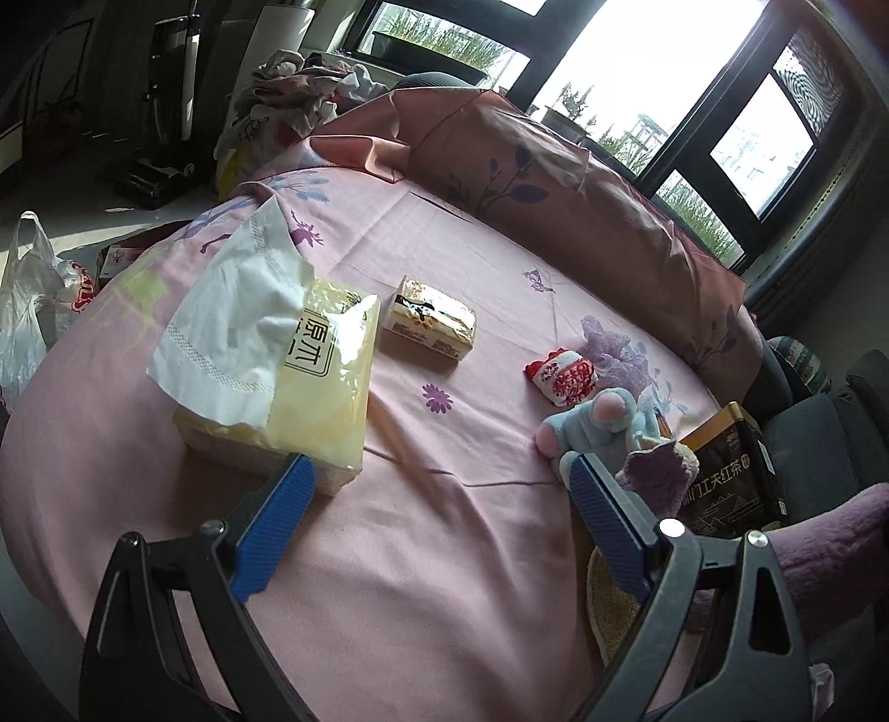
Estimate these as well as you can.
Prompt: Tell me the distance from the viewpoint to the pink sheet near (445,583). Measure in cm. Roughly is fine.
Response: I'd say 17 cm.

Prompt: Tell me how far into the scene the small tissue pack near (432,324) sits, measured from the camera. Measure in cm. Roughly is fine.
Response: It's 27 cm away.

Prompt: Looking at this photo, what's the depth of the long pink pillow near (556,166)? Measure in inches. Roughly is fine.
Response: About 20 in from the camera.

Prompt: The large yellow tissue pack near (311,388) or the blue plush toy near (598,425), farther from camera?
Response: I'd go with the blue plush toy.

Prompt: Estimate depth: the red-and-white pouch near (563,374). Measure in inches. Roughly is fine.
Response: 12 in from the camera.

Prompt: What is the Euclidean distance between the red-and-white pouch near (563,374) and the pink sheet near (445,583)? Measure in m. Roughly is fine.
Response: Approximately 0.21 m.

